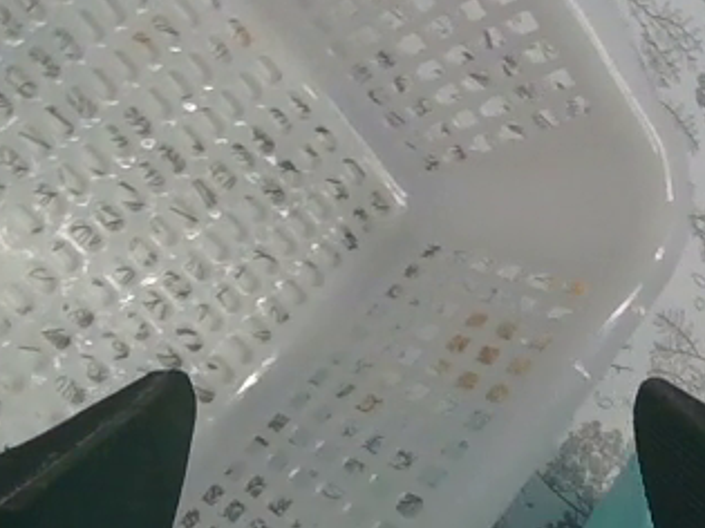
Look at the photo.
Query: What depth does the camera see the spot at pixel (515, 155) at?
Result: Around 28.8 cm
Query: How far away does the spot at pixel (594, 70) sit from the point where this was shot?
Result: Around 24.2 cm
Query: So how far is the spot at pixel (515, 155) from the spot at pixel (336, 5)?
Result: Around 7.7 cm
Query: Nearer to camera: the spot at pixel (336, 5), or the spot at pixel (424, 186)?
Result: The spot at pixel (336, 5)
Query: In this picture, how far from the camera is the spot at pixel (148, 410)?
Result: Around 12.7 cm
